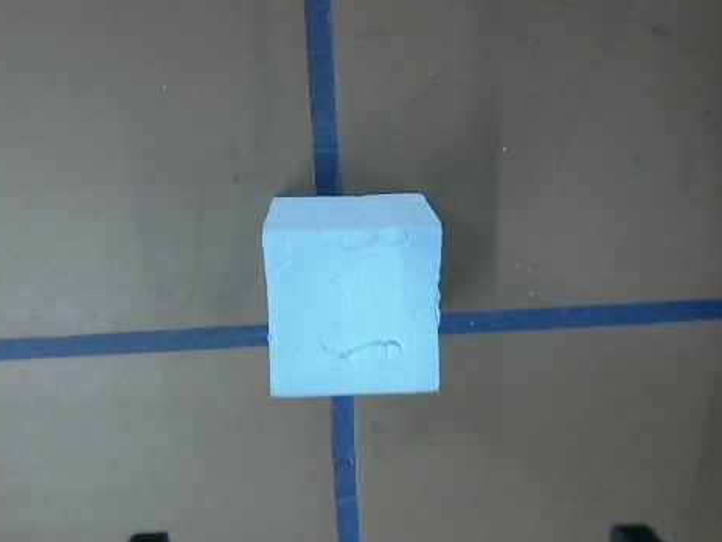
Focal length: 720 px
Q: Before I do anything, I need to know how wide the block is. (in centimetres)
A: 5 cm
Q: How far off is the block from whoever took this picture? (in centimetres)
A: 22 cm
